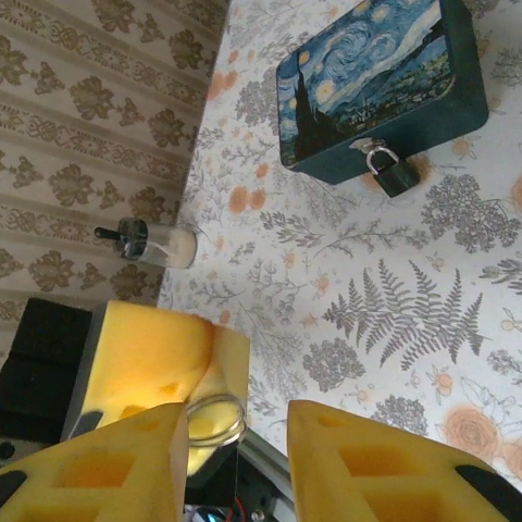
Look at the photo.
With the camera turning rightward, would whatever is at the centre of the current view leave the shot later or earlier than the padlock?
earlier

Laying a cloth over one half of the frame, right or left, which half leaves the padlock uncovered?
left

